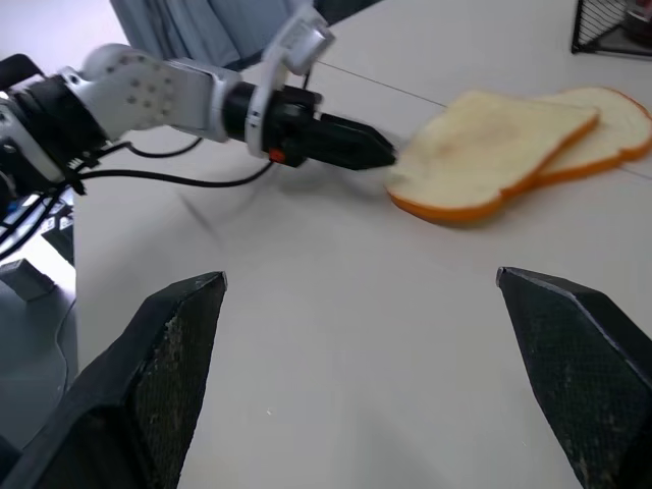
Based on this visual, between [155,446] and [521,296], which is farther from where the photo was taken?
[521,296]

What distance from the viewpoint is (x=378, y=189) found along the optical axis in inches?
13.01

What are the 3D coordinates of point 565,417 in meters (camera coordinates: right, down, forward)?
(0.046, 0.032, 0.074)

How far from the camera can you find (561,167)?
27.1 cm

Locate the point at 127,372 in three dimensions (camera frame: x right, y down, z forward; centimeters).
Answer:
(-2.8, 1.9, 6.0)

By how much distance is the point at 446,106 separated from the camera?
39.1 cm

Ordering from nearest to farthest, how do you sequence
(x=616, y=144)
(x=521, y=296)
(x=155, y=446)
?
(x=155, y=446), (x=521, y=296), (x=616, y=144)

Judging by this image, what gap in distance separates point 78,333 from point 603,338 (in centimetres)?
35.6

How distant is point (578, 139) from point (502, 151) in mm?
50

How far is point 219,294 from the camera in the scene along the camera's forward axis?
0.316 feet

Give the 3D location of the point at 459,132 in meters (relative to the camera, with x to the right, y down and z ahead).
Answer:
(0.116, -0.093, 0.333)

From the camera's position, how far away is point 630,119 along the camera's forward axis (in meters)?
0.284

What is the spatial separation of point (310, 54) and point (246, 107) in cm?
6.2

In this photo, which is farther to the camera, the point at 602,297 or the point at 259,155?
the point at 259,155

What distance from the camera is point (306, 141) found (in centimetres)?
29.8

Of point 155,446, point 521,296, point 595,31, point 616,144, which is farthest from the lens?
point 595,31

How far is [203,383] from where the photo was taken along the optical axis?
0.276 ft

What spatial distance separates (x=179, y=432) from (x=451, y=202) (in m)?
0.244

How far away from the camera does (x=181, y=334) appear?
0.073 metres

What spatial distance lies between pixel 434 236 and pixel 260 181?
0.607 ft

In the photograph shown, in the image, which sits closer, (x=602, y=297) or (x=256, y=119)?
(x=602, y=297)

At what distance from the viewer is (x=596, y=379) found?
0.066m

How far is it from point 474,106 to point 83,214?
0.429 meters
